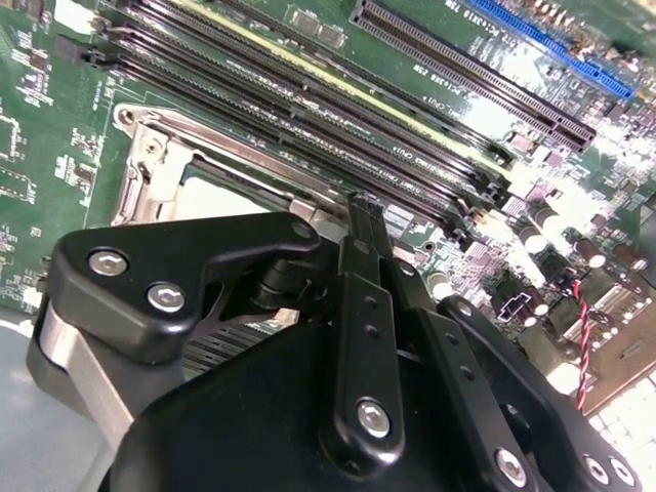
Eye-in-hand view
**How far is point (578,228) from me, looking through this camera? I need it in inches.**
6.4 inches.

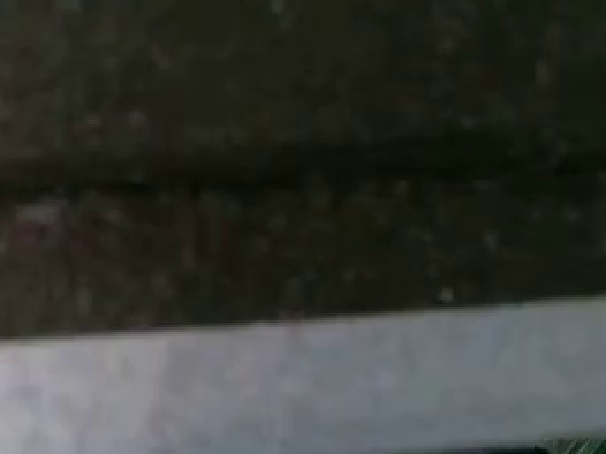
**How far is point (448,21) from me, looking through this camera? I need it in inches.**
1.3 inches.

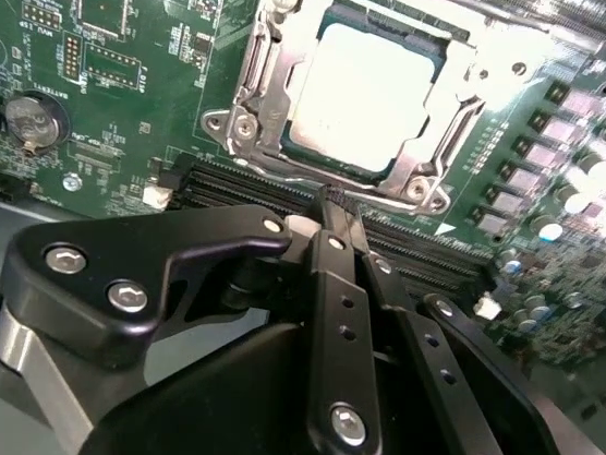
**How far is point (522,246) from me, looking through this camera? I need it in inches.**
7.2 inches.

